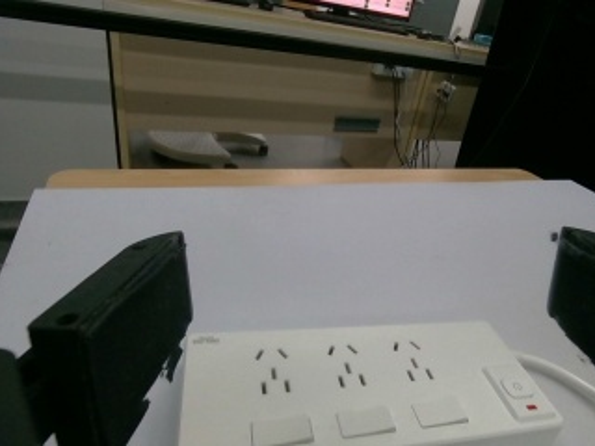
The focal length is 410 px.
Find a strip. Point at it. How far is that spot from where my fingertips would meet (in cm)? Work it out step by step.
Where the fingertips would meet: pixel (361, 250), depth ≈ 11.4 cm
Strip: pixel (365, 385), depth ≈ 23.3 cm
Ahead = object depth - fingertip depth = 23.3 - 11.4 = 11.9 cm
Right of the fingertips ≈ 1.2 cm
Down from the fingertips ≈ 8.6 cm
Straight-line distance = sqrt(ahead^2 + right^2 + down^2) = sqrt(11.9^2 + 1.2^2 + 8.6^2) = 14.7 cm
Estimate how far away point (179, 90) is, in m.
1.379
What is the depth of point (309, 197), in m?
0.484
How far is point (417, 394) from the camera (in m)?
0.233
